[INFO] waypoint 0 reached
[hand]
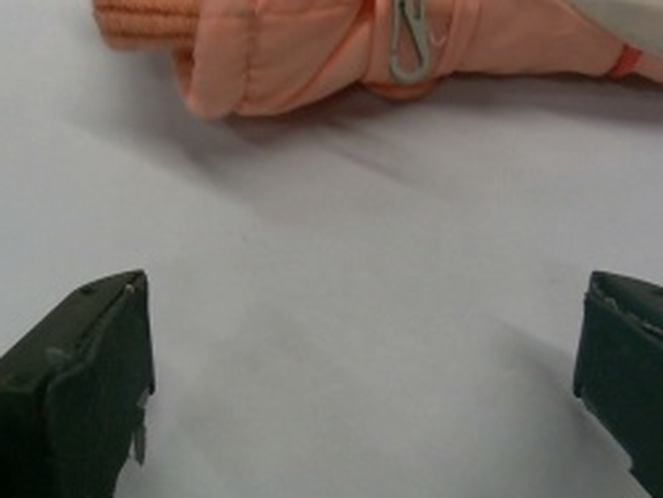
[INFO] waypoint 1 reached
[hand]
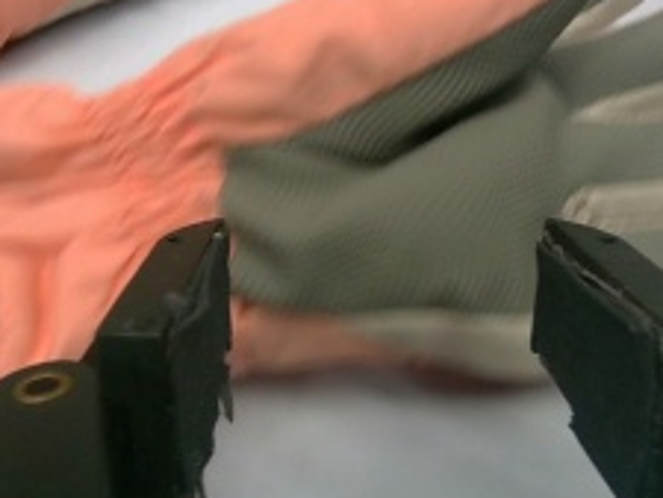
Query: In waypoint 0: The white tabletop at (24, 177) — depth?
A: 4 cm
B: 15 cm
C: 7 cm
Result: B
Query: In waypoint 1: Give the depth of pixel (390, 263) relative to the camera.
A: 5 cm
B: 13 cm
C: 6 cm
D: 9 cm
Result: B
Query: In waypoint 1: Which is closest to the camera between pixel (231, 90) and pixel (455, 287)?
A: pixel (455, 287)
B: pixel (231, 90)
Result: A
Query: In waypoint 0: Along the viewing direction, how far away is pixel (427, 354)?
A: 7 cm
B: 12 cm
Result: B
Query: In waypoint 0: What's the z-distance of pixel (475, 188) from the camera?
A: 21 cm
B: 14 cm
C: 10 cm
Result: B
